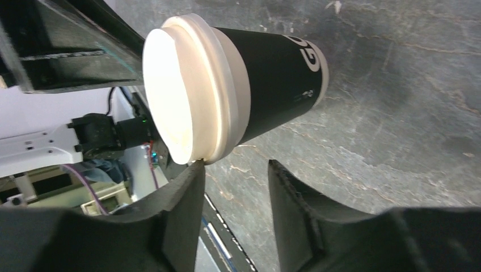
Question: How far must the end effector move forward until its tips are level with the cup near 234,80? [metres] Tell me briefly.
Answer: The gripper's remaining advance to be level with the cup near 234,80 is 0.014m.

